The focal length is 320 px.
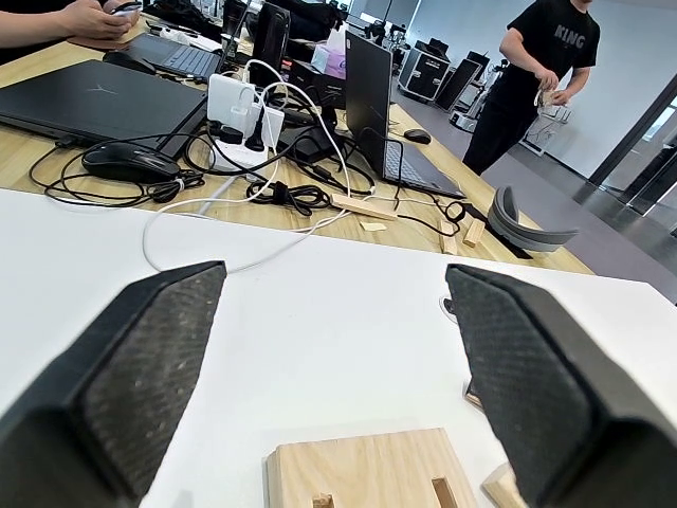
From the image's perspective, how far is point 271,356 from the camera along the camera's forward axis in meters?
0.285

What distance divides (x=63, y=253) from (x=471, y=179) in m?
0.987

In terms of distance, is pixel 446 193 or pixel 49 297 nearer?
pixel 49 297

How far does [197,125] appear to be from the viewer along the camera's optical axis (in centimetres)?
56.9

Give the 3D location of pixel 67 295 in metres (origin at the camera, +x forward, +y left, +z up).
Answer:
(0.265, 0.222, -0.028)

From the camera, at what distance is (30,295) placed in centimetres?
25.4

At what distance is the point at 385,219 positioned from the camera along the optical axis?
58.4 centimetres

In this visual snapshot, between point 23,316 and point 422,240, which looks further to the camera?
point 422,240

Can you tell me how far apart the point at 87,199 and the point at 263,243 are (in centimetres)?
19.9

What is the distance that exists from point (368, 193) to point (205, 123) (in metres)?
0.328

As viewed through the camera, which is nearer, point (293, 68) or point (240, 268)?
point (240, 268)

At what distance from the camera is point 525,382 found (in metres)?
0.063

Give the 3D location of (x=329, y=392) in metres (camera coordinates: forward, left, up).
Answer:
(0.277, 0.006, -0.113)

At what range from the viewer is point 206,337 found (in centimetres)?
8.7

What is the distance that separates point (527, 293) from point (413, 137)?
3.813 feet

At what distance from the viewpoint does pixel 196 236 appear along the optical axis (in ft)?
1.212

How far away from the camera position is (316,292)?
36.6 centimetres

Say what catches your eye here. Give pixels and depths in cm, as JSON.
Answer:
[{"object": "wooden desk", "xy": [62, 159], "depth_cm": 40.3}]
